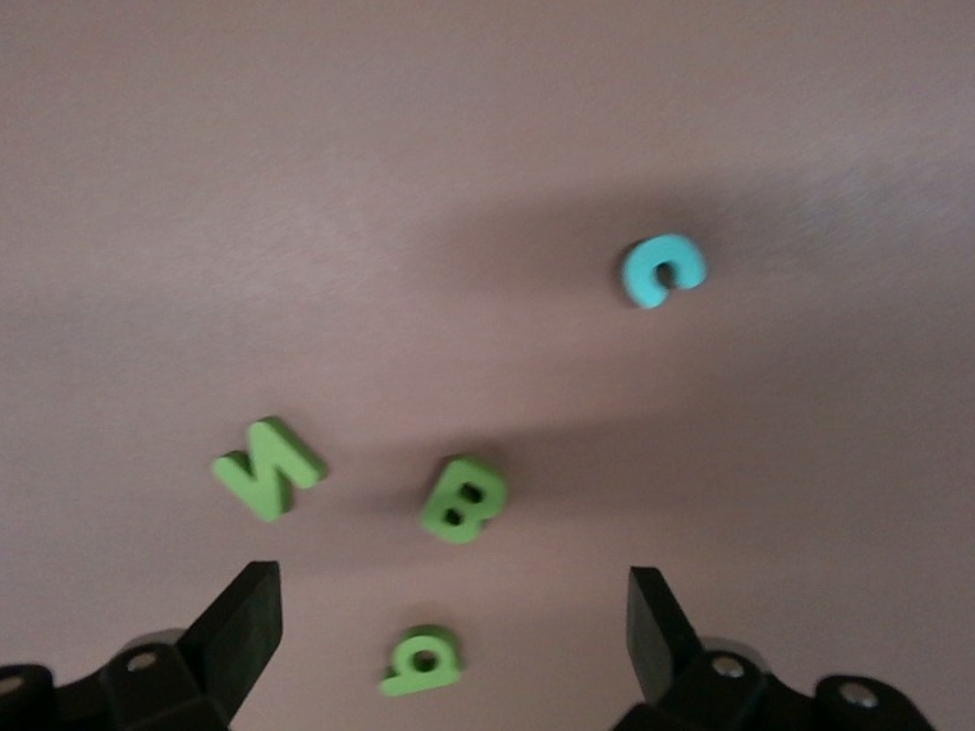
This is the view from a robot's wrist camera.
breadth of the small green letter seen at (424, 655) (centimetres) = 2.7
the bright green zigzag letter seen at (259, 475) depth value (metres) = 0.221
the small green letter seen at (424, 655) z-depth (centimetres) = 24.0
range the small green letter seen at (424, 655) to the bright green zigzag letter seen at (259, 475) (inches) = 3.9
